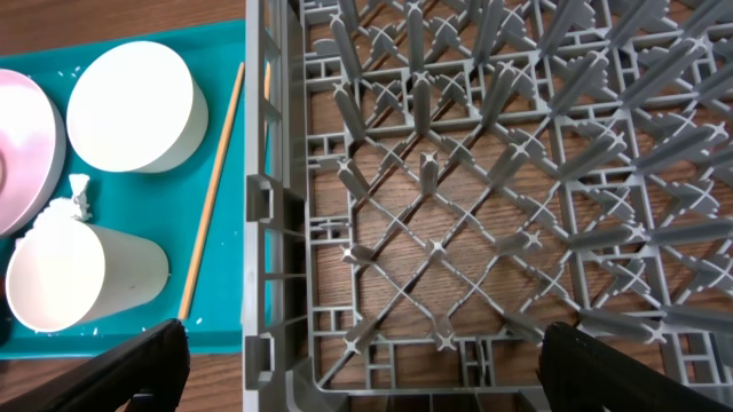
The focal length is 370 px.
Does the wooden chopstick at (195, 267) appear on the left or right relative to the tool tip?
Left
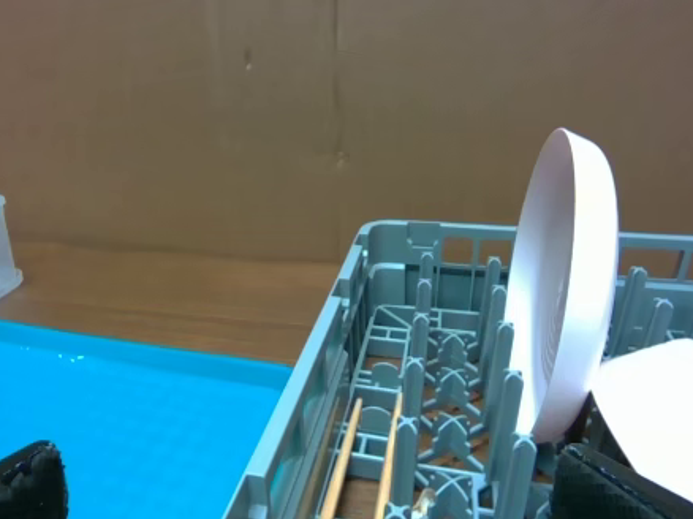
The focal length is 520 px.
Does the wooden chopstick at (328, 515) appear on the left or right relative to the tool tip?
Right
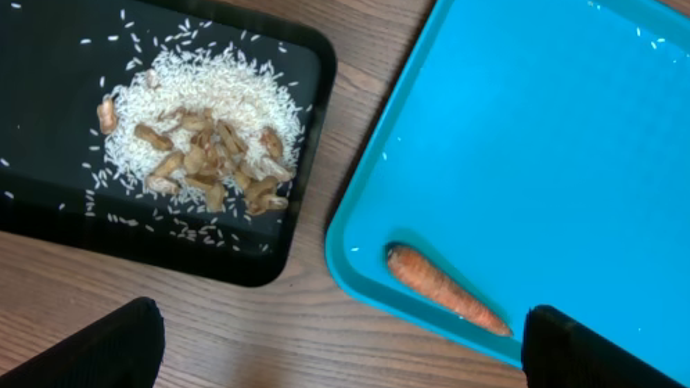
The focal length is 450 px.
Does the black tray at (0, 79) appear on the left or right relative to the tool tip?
Left
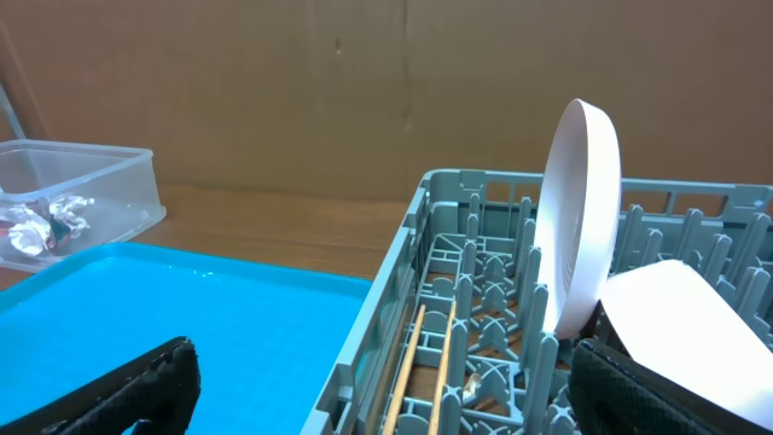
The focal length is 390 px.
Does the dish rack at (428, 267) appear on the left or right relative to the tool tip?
Right
